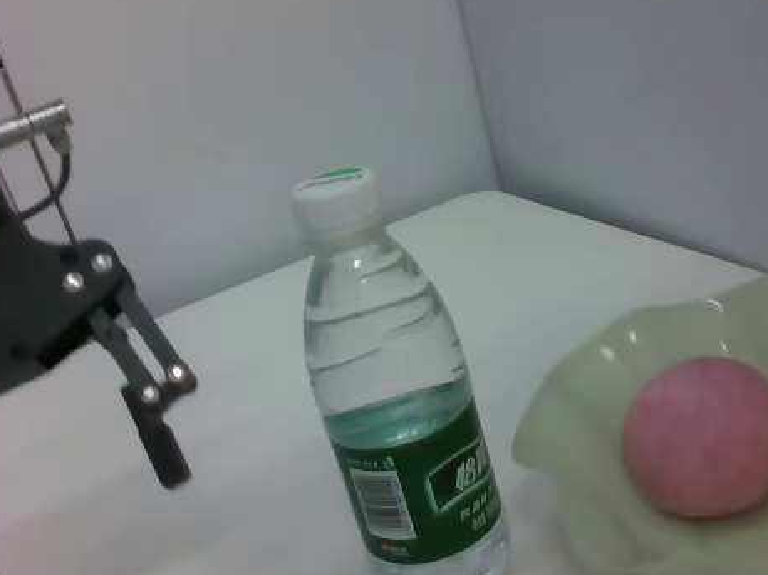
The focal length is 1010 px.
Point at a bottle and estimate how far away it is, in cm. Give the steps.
Location: (401, 423)
Opposite edges: (321, 415), (466, 367)
Size in the image = √((466 − 321)² + (415 − 367)²) = 153 px
Actual size ≈ 5.8 cm
Distance from the camera = focal length × actual size / size in the image = 1010 × 5.8 / 153 = 38.3 cm
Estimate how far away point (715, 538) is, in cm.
40.8
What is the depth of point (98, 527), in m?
0.539
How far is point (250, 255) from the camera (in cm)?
86.6
